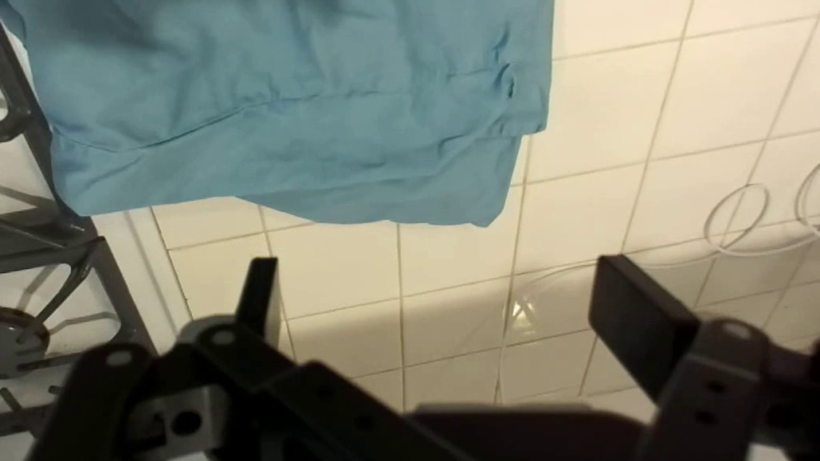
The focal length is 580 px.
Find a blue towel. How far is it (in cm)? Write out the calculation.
Pixel: (288, 60)
Edge pixels: (32, 70), (549, 70)
Apparent size = 549 − 32 = 517 px
Actual size ≈ 31.4 cm
Distance = focal length × actual size / apparent size = 580 × 31.4 / 517 = 35.2 cm
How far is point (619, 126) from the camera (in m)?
0.486
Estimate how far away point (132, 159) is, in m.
0.336
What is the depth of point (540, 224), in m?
0.541
